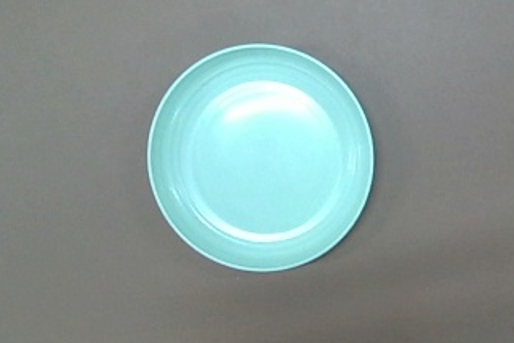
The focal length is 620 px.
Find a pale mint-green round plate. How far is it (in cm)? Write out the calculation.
Location: (261, 141)
Edge pixels: (260, 44), (260, 270)
Size in the image = 270 - 44 = 226 px
True size ≈ 19.7 cm
Depth = focal length · true size / size in the image = 620 · 19.7 / 226 = 54.0 cm
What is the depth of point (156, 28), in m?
0.552
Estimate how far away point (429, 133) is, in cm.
55.8
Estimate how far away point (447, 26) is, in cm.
54.8
